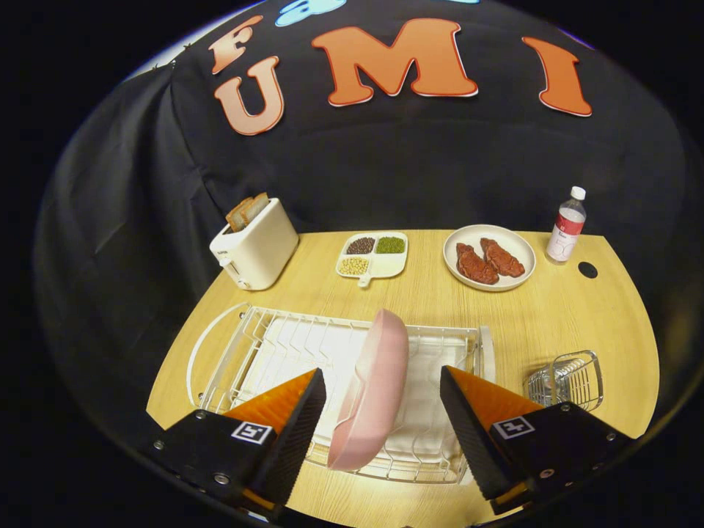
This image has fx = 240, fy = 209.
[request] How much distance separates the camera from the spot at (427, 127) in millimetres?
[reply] 424
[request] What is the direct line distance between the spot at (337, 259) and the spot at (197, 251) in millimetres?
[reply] 615
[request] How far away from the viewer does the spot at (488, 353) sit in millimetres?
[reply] 187
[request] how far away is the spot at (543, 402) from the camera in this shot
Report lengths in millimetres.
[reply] 164
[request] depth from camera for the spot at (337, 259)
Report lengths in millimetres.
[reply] 549
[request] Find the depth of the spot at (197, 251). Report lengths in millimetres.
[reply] 786
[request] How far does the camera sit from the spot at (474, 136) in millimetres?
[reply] 398
